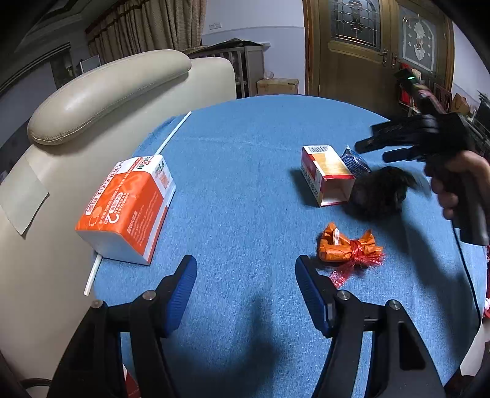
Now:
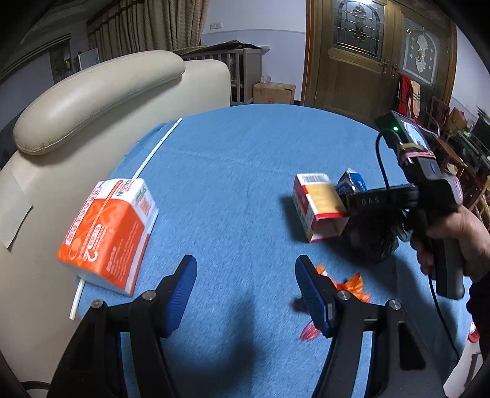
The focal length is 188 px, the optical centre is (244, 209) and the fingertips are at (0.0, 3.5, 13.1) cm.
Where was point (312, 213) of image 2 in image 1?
[320, 176]
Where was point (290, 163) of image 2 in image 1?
[297, 142]
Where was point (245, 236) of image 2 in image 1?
[259, 203]
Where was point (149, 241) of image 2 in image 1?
[168, 213]
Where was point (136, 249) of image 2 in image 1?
[155, 218]
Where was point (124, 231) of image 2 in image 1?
[145, 199]
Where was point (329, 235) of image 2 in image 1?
[337, 200]
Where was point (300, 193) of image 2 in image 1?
[308, 162]
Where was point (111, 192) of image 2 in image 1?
[132, 167]
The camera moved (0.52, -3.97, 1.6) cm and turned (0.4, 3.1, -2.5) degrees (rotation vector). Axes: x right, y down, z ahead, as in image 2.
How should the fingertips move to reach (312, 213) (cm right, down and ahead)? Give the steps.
In image 1: (320, 176)
Lens distortion: too large to triangulate
Depth ≈ 20.1 cm
Right of the camera ≈ 7.6 cm
Down from the camera ≈ 0.5 cm
From the fingertips = (right, down, depth) − fingertips = (7.6, 0.5, 20.1) − (0.0, 3.5, 13.1) = (7.6, -3.0, 7.0) cm
Between the fingers? no
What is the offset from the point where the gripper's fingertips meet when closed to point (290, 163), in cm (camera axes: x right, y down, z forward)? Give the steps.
In image 1: (297, 142)
Lens distortion: too large to triangulate
Depth ≈ 33.7 cm
Right of the camera ≈ 8.7 cm
Down from the camera ≈ -8.7 cm
From the fingertips = (right, down, depth) − fingertips = (8.7, -8.7, 33.7) − (0.0, 3.5, 13.1) = (8.7, -12.2, 20.6) cm
Between the fingers? no
